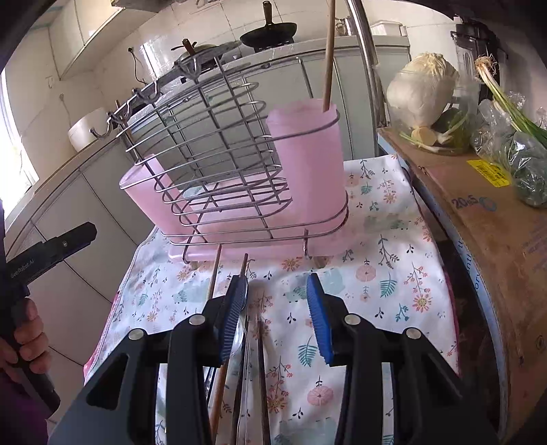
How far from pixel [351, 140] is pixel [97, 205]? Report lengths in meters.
around 1.260 meters
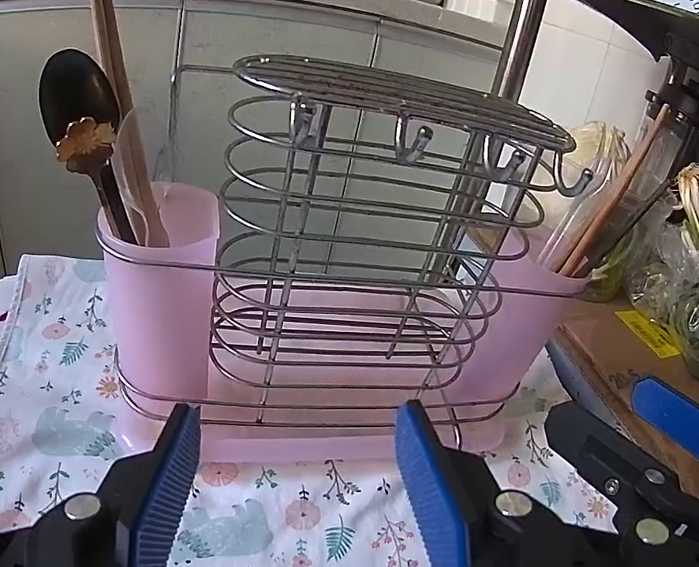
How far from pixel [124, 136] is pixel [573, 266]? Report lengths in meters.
around 0.259 meters
